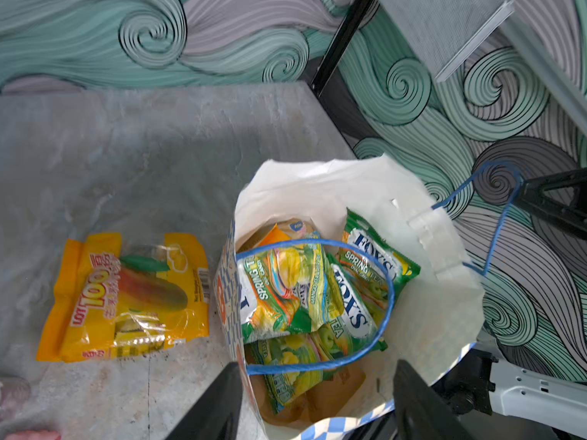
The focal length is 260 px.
**As seen from the wrist camera, should the green packet at (360,235) be pushed left or right so that it lines up with the gripper?
(A) left (B) right**
(A)

**Assuming the fingertips can cover 20 centimetres in a straight line, is the bag at (436,320) too far for them to reach?
(A) Yes (B) No**
(A)

**Judging by the image, which way, down or up, should the green packet at (360,235) go to reach the bag at (436,320)?
(A) up (B) down**
(B)

**Using the wrist camera's axes, express the position of the orange-yellow packet at (121,311) relative to the bag at (436,320) as left/right, up/down and forward/back distances.
(A) 37.6 centimetres left, 2.1 centimetres up, 3.4 centimetres back (B) 37.6 centimetres right, 2.1 centimetres down, 3.4 centimetres back (C) 37.6 centimetres left, 2.1 centimetres down, 3.4 centimetres back (D) 37.6 centimetres right, 2.1 centimetres up, 3.4 centimetres back**
(A)

